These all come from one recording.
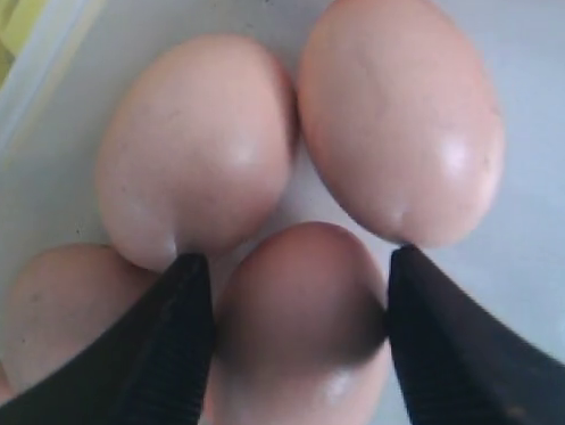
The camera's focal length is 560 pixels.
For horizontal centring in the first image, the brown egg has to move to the left.
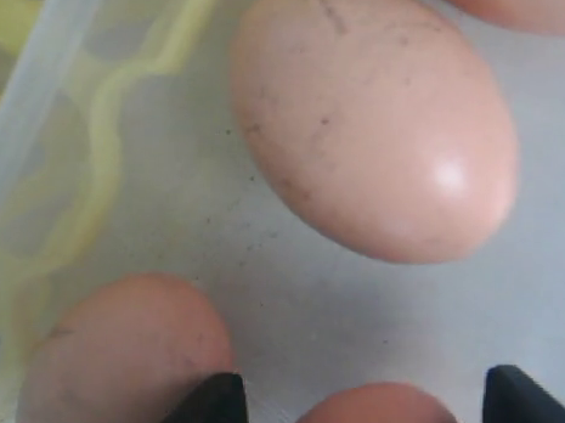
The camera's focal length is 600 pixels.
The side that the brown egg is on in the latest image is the left.
